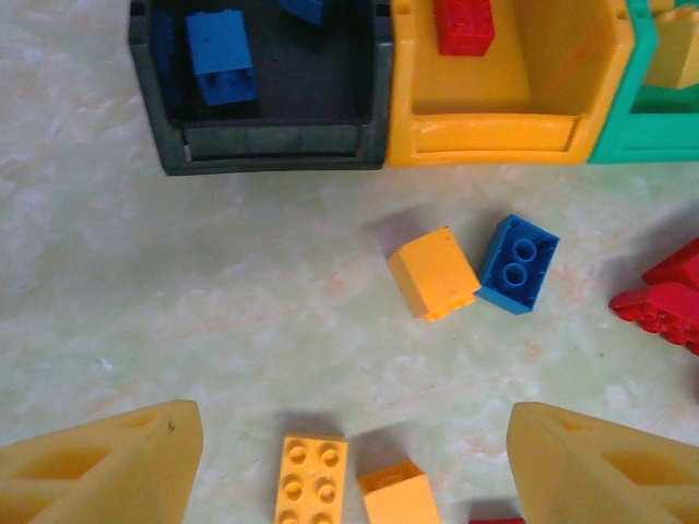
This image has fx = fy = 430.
The black bin near (274,147) sits 6.6in from the gripper's fingertips.
